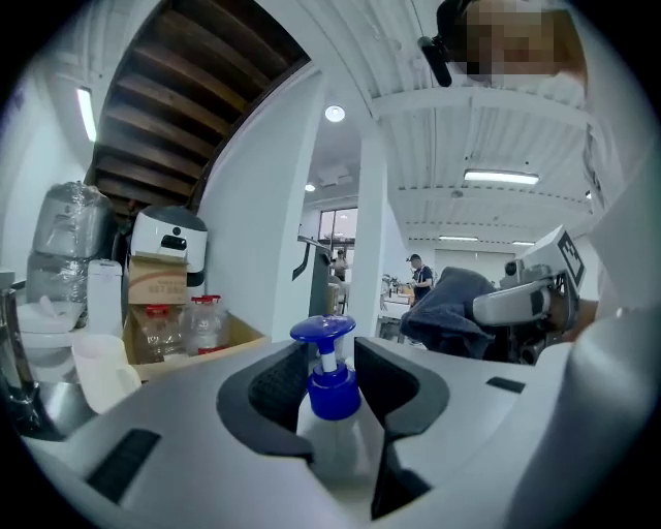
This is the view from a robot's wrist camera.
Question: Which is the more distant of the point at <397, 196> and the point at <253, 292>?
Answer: the point at <397, 196>

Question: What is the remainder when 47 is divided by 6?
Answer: The remainder is 5

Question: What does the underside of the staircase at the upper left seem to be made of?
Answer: It seems to be made of dark brown wood.

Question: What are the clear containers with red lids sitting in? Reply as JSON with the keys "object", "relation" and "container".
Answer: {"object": "clear containers with red lids", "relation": "in", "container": "cardboard box"}

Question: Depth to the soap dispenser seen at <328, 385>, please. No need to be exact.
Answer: about 8 centimeters

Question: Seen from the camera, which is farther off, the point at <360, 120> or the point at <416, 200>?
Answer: the point at <416, 200>

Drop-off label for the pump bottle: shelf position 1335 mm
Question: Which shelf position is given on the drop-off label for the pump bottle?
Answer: The label gives a shelf position of 1335 mm.

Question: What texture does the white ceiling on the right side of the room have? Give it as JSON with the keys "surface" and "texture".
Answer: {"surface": "white ceiling", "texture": "ridged"}

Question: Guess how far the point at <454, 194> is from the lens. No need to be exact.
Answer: about 197 centimeters

